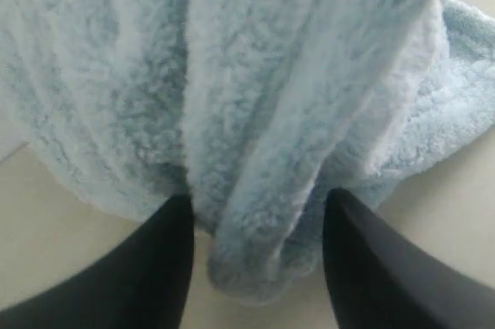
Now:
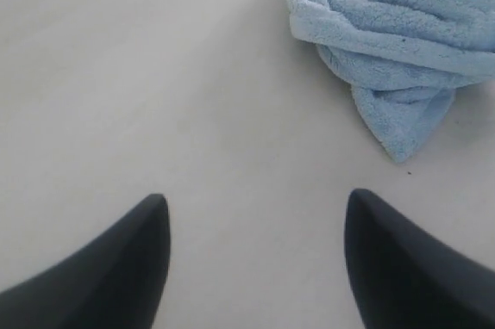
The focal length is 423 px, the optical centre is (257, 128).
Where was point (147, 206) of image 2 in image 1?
on the gripper
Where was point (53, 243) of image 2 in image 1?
out of view
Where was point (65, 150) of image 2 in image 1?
out of view
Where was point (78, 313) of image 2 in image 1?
on the gripper
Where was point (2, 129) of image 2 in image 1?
out of view
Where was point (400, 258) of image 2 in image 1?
on the gripper
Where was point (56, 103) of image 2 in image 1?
out of view
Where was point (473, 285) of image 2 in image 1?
on the gripper
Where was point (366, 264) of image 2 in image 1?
on the gripper
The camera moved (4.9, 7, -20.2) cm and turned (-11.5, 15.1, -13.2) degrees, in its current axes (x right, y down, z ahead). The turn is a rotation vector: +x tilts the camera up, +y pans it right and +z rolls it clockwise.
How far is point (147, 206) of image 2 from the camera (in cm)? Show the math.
Match in image 1: it moves with the camera, so can't triangulate
Depth by eye: about 10.4 cm
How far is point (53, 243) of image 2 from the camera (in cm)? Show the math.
Match in image 1: out of view, so can't triangulate
Depth by eye: about 26.5 cm
